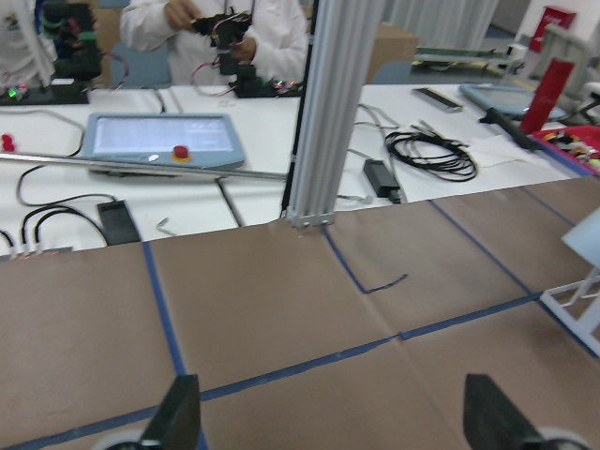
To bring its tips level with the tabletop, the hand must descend 0.261 m.
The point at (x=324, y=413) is 0.000 m above the tabletop.
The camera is 0.402 m above the tabletop.
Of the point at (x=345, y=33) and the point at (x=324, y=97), the point at (x=324, y=97) is lower.
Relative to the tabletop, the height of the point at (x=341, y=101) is 0.202 m.
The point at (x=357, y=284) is 0.000 m above the tabletop.
